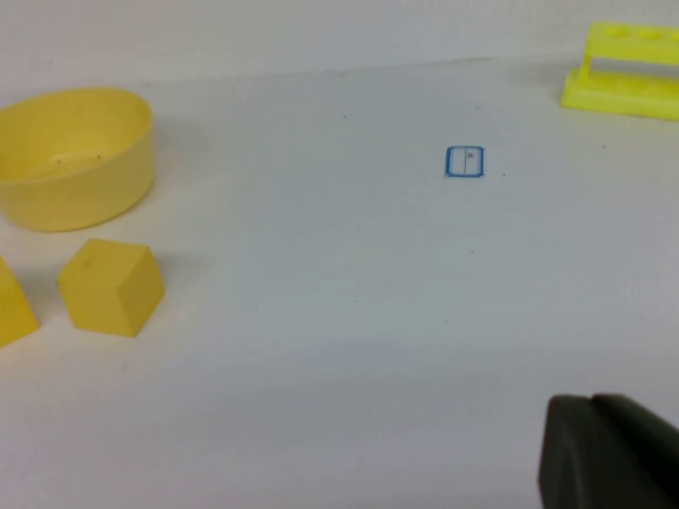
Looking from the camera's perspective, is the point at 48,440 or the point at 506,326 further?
the point at 506,326

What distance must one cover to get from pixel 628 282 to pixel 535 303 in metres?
0.057

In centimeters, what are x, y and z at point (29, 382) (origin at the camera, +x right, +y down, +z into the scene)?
(-16.3, 6.0, 34.3)

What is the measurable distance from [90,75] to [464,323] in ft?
1.443

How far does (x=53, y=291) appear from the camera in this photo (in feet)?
1.297

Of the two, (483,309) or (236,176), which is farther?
(236,176)

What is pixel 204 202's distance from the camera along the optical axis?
1.498ft

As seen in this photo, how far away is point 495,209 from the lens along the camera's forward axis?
16.84 inches

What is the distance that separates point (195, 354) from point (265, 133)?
23.5 centimetres

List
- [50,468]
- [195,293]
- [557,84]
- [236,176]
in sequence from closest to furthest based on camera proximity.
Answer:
[50,468]
[195,293]
[236,176]
[557,84]

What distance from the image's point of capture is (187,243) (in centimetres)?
42.2

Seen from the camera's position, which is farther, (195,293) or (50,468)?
(195,293)

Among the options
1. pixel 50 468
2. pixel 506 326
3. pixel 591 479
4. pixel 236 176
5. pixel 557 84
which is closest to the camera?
pixel 591 479

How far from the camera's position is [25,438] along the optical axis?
31.6 cm

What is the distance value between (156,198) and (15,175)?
104 millimetres

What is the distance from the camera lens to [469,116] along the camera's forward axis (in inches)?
20.52

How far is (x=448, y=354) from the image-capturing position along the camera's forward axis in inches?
13.33

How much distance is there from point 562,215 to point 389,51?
258mm

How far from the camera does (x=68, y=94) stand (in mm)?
479

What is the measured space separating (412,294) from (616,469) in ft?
0.935

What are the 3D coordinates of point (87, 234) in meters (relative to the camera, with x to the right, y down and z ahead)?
(-0.168, -0.023, 0.436)

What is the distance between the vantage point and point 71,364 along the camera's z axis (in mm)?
350

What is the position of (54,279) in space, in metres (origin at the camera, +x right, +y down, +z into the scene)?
(-0.176, 0.007, 0.403)
